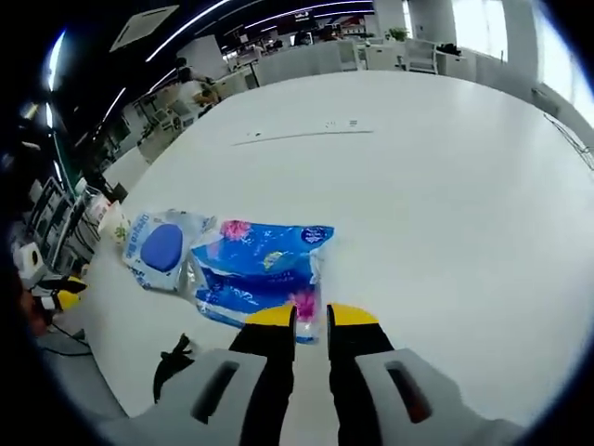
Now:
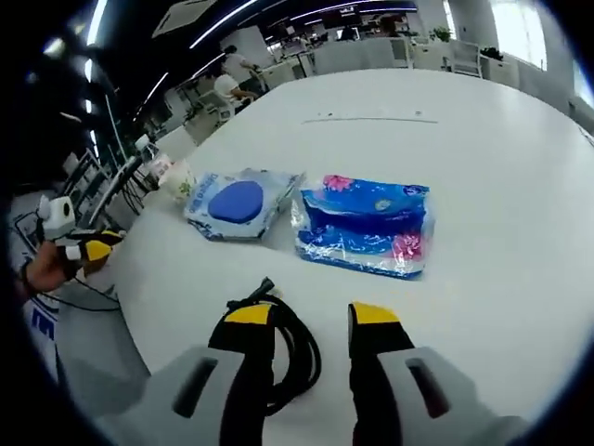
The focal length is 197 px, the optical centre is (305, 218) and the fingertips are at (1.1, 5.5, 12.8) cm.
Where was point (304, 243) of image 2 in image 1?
[204, 302]
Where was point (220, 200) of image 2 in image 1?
[149, 245]
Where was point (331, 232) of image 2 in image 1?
[227, 290]
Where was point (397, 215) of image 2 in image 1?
[282, 276]
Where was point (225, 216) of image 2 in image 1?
[152, 264]
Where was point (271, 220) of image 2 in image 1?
[184, 272]
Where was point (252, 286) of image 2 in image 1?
[175, 342]
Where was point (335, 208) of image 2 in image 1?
[224, 268]
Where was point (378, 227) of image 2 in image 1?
[266, 287]
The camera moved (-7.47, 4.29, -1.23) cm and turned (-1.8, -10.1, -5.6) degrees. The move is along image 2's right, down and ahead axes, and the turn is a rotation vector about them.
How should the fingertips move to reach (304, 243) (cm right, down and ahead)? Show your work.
In image 1: (204, 302)
Lens distortion: too large to triangulate
Depth ≈ 19.4 cm
Right of the camera ≈ 0.0 cm
Down from the camera ≈ 2.6 cm
From the fingertips = (right, down, depth) - fingertips = (0.0, 2.6, 19.4) - (1.1, 5.5, 12.8) = (-1.1, -2.9, 6.6) cm
Would closing now pinch that exact spot? no
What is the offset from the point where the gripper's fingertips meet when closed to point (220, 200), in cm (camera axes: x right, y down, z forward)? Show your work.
In image 1: (149, 245)
Lens distortion: too large to triangulate
Depth ≈ 29.2 cm
Right of the camera ≈ -13.5 cm
Down from the camera ≈ -2.8 cm
From the fingertips = (right, down, depth) - fingertips = (-13.5, -2.8, 29.2) - (1.1, 5.5, 12.8) = (-14.6, -8.3, 16.4) cm
Would closing now pinch that exact spot? no
